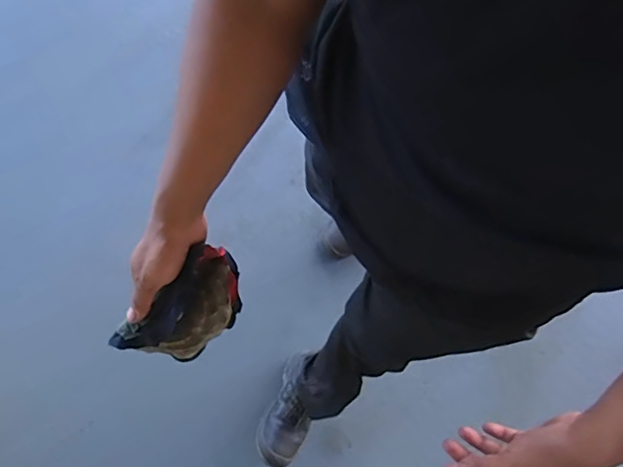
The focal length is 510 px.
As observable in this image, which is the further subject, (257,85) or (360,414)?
(360,414)

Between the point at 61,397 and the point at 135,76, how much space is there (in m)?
1.03

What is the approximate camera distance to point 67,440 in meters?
1.24

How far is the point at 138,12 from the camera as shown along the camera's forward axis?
1601 mm

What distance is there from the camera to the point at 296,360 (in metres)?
1.26

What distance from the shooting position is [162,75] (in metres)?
1.69

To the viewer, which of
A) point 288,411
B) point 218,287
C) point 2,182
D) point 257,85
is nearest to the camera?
point 257,85

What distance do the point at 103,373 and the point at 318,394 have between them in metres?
0.60

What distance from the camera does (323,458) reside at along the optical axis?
132.2 centimetres

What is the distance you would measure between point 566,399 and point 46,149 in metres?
1.67

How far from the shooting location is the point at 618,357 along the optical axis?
4.330 ft

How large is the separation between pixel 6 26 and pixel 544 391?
1826 mm

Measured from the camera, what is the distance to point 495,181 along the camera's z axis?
1.290ft

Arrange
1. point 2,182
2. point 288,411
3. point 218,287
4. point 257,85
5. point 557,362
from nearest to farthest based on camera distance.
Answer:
1. point 257,85
2. point 218,287
3. point 288,411
4. point 557,362
5. point 2,182

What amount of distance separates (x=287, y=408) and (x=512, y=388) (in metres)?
0.57

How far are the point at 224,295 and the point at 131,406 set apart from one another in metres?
0.85

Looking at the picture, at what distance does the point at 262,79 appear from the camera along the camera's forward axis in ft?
1.44

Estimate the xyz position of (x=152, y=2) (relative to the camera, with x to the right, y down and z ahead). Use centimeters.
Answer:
(-51.2, -74.1, 161.1)

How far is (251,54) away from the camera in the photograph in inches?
16.22

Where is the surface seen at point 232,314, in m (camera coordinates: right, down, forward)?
(-0.098, 0.098, 0.614)

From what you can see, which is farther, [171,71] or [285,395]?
[171,71]

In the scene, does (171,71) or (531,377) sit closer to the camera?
(531,377)

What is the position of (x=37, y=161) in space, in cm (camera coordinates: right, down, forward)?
(-90.2, -23.8, 160.2)
